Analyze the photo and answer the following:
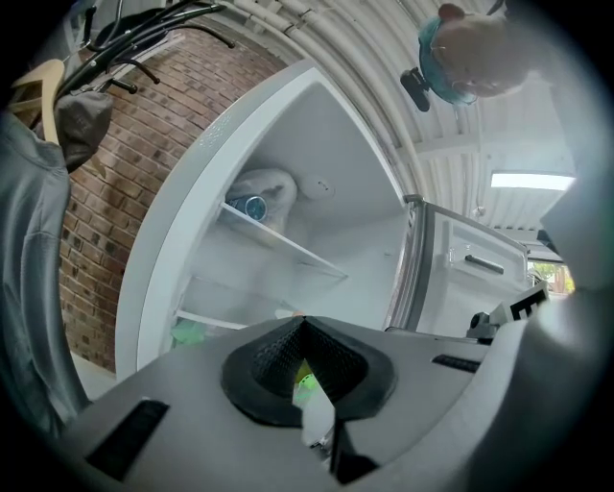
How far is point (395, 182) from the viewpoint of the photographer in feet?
0.998

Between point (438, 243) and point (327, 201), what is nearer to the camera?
point (438, 243)

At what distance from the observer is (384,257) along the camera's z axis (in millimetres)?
386

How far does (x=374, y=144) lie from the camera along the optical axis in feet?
0.781

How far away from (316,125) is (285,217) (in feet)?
0.908

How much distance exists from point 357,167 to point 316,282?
40.9 cm

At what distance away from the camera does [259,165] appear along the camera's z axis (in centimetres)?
35.2

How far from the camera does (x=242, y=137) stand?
97mm

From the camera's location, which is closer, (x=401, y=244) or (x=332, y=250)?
(x=401, y=244)

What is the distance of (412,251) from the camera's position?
13.05 inches

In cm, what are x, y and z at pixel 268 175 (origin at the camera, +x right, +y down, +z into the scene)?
(-9.2, -17.2, 33.4)

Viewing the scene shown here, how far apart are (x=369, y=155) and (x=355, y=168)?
5.1 cm

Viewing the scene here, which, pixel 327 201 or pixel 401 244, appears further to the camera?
pixel 327 201

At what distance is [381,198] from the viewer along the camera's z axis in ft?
1.211

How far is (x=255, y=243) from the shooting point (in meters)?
0.515

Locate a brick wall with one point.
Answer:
(126,162)

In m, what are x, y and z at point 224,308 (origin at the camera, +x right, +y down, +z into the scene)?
(-0.285, 0.227, 0.444)

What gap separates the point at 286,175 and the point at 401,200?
0.320 m
